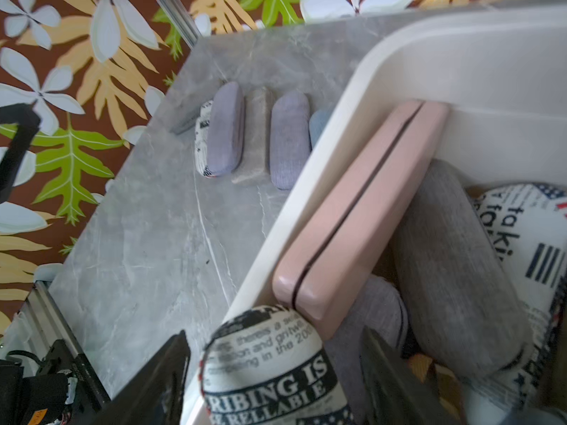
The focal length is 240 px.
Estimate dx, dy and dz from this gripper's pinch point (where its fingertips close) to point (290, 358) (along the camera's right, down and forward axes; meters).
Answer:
(0.009, 0.004, 0.001)

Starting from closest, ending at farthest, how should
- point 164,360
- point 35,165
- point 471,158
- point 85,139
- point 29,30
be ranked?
1. point 164,360
2. point 471,158
3. point 29,30
4. point 35,165
5. point 85,139

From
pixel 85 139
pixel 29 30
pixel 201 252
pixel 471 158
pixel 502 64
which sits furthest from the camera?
pixel 85 139

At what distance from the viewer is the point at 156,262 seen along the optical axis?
407 millimetres

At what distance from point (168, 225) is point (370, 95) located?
392 millimetres

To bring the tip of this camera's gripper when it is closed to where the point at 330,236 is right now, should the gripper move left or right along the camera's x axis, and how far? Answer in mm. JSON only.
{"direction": "right", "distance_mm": 31}

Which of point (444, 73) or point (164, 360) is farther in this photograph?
point (444, 73)

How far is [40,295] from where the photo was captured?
50.7 cm

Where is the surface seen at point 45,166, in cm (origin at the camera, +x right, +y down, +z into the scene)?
(-52.8, -9.5, 48.7)

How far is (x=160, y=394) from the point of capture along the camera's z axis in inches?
3.01

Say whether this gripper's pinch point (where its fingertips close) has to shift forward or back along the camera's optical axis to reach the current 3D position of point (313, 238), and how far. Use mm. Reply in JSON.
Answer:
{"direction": "forward", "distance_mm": 32}

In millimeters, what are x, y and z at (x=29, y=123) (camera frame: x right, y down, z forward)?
(-201, -66, 174)

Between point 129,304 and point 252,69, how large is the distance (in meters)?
0.48

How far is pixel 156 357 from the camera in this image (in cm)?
7.8

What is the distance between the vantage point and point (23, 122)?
172 mm

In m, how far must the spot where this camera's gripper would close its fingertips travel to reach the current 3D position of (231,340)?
0.02

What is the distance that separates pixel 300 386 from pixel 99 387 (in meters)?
0.45

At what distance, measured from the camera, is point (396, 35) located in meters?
0.16

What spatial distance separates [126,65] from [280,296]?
71.1 centimetres

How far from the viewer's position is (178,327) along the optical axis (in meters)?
0.34

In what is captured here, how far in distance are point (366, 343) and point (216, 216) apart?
33.3 centimetres

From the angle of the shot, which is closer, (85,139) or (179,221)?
(179,221)

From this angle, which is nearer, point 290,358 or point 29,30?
point 290,358

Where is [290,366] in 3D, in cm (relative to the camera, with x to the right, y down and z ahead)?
(0.2, 5.7, 9.5)

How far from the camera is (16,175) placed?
0.18 metres

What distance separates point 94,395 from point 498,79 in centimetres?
57.8

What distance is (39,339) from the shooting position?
45.2cm
